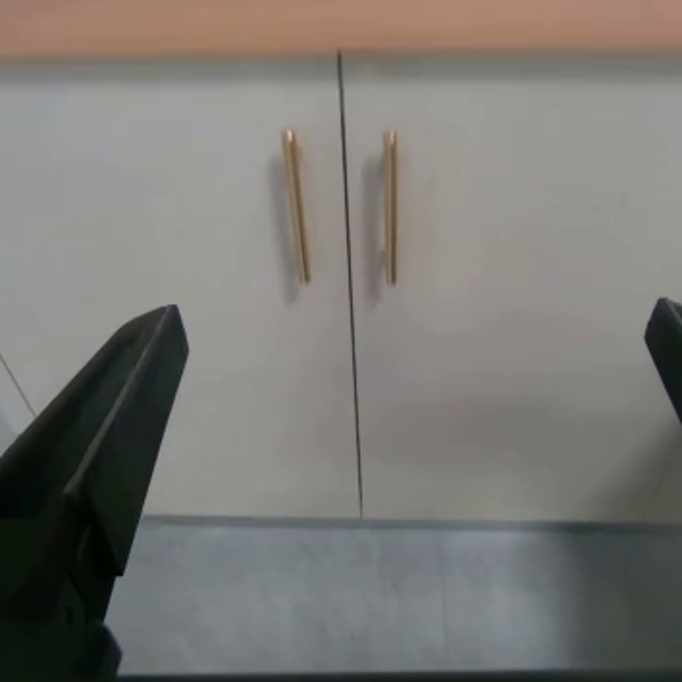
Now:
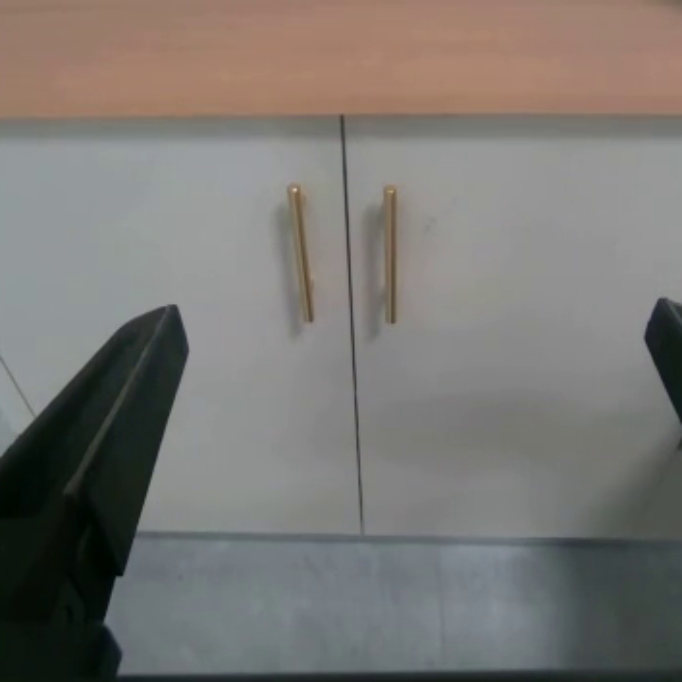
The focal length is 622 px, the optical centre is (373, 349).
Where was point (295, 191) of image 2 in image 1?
[290, 138]
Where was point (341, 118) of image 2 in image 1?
[339, 55]
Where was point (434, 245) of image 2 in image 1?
[437, 200]
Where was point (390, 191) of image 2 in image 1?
[390, 139]
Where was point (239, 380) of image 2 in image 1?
[233, 350]
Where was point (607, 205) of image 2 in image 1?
[621, 154]
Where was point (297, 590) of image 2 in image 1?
[295, 577]
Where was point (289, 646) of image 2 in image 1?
[286, 634]
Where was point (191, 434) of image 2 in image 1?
[184, 410]
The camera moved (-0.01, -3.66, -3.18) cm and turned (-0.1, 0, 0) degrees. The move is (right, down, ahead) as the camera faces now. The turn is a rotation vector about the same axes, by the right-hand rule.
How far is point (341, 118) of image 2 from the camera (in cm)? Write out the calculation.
Same point in image 1: (339, 55)
Lens distortion: small
Without the rotation = (339, 55) rotated by (0.1, 0, 0) degrees = (339, 54)
Disparity in y = 54 − 118 = -64 px
Pixels from centre = 54 − 349 = -295 px
Depth = (focal length × move down − pixels from centre × move ahead) ÷ disparity = (622 × (-3.66) − (-295) × (-3.18)) ÷ (-64) = (-2276.52 − 938.1) ÷ (-64) = -3214.62 ÷ (-64) = 50.2 cm
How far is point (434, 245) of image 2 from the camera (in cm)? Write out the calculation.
Same point in image 1: (437, 200)
Lens distortion: small
Without the rotation = (437, 200) rotated by (0.1, 0, 0) degrees = (437, 199)
Disparity in y = 199 − 245 = -46 px
Pixels from centre = 199 − 349 = -150 px
Depth = (focal length × move down − pixels from centre × move ahead) ÷ disparity = (622 × (-3.66) − (-150) × (-3.18)) ÷ (-46) = (-2276.52 − 477) ÷ (-46) = -2753.52 ÷ (-46) = 59.9 cm
